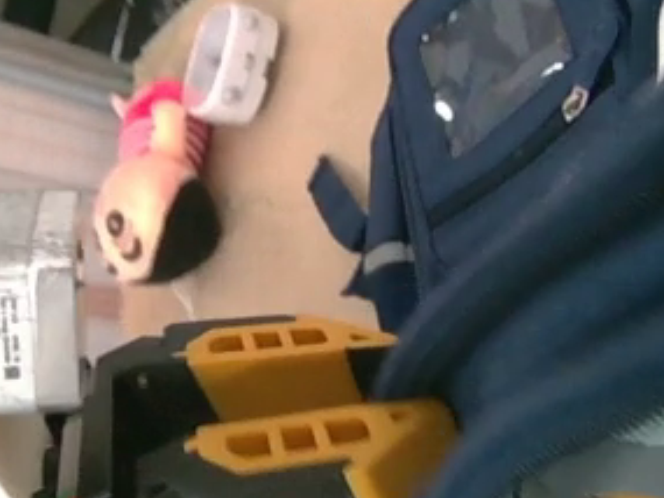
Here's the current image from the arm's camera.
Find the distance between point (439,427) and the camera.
about 229 millimetres
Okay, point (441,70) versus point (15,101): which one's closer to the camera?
point (441,70)
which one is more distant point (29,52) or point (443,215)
point (29,52)
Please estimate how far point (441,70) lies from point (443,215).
about 79 millimetres
